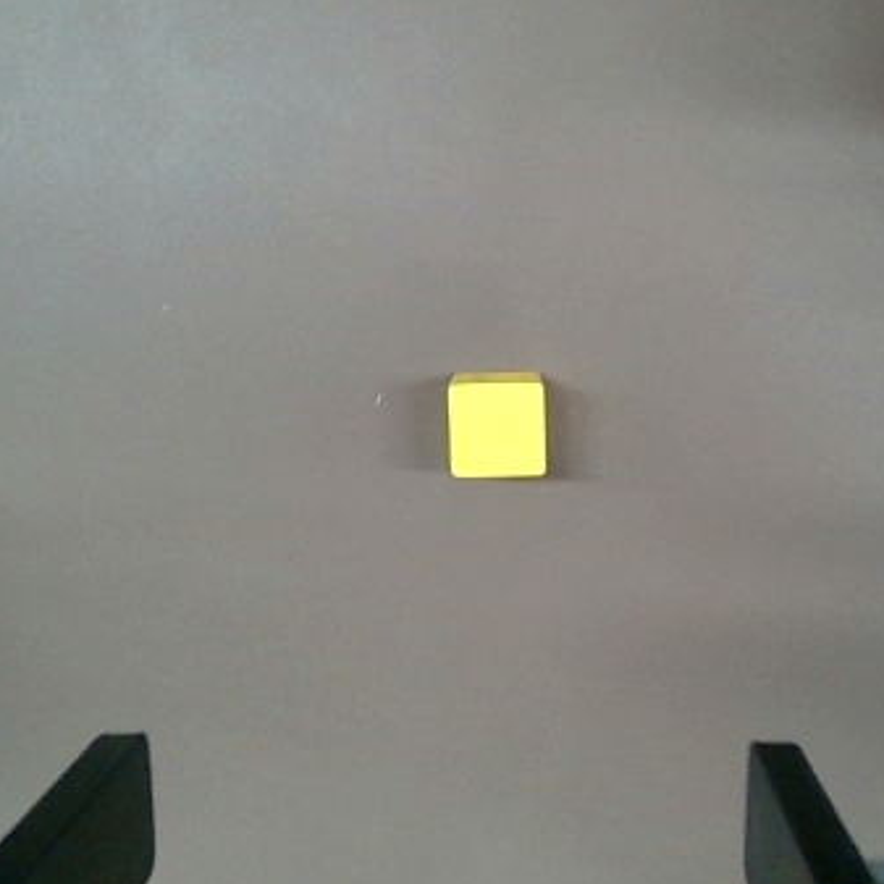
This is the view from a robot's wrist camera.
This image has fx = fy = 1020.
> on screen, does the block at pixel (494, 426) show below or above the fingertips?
above
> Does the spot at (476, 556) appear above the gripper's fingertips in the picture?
yes
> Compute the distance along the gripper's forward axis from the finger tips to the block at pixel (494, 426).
36.8 cm
